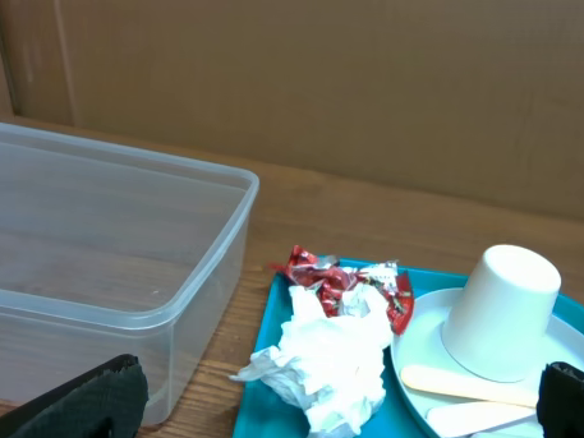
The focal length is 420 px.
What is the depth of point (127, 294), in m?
0.34
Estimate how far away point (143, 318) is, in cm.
18.9
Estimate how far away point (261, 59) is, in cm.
55.1
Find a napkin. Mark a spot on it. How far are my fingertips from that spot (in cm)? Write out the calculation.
Where the fingertips would meet: pixel (339, 378), depth ~ 9.5 cm
Napkin: pixel (322, 364), depth ~ 24.5 cm
Forward = object depth - fingertip depth = 24.5 - 9.5 = 15.0 cm
Right of the fingertips ~ -1.1 cm
Down from the fingertips ~ 4.5 cm
Straight-line distance = sqrt(forward**2 + right**2 + down**2) = sqrt(15.0**2 + (-1.1)**2 + 4.5**2) = 15.7 cm
